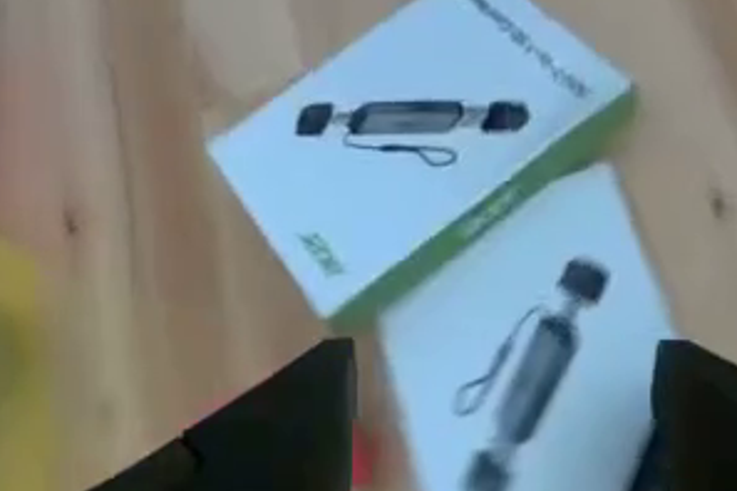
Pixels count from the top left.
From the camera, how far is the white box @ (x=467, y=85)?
25.6 centimeters.
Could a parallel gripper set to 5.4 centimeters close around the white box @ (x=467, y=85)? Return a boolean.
False
